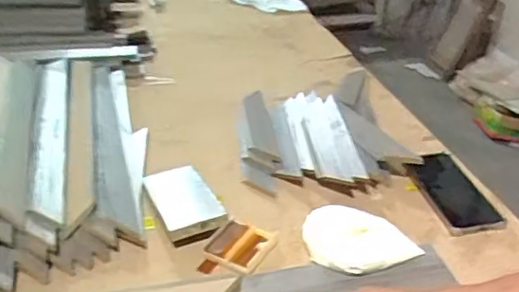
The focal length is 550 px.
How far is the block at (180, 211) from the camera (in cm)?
75.1
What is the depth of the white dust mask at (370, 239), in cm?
67.5
